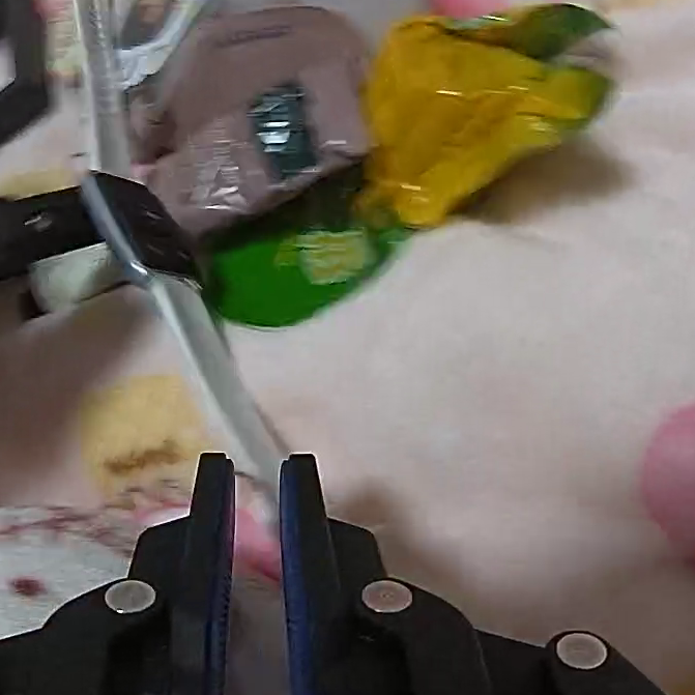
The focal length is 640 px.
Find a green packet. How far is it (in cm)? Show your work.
Position in the image: (300, 258)
Opposite edges: (210, 306), (385, 210)
Size in pixels = sqrt((385 - 210)^2 + (306 - 210)^2) = 200 px
Real size: about 5.6 cm
Distance = focal length * real size / size in pixels = 640 * 5.6 / 200 = 17.9 cm
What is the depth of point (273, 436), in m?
0.158
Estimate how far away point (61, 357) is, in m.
0.194
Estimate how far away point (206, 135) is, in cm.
19.2
